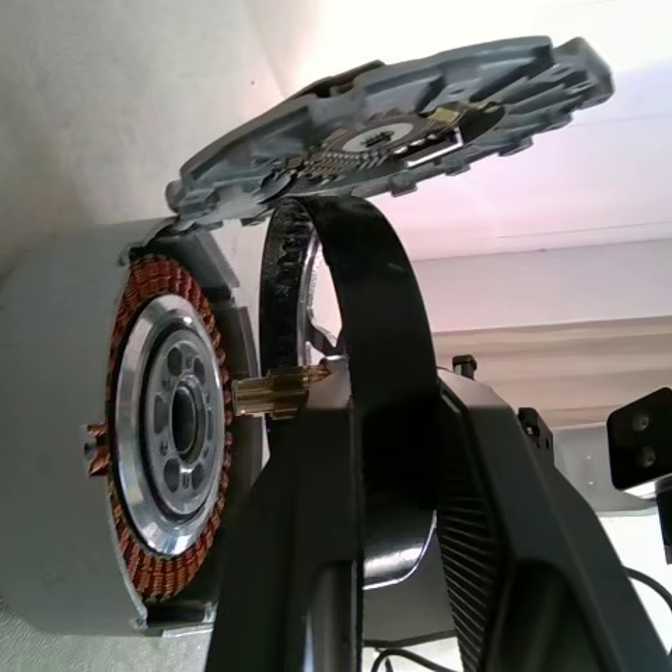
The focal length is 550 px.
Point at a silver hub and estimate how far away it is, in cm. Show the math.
Pixel: (168, 412)
Edges: (169, 296), (169, 555)
Size in the image = 555 − 296 = 259 px
Physical size ≈ 6.1 cm
Depth = focal length × physical size / size in the image = 550 × 6.1 / 259 = 13.0 cm
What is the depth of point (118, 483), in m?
0.107
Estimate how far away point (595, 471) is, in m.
0.254
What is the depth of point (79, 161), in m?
0.146
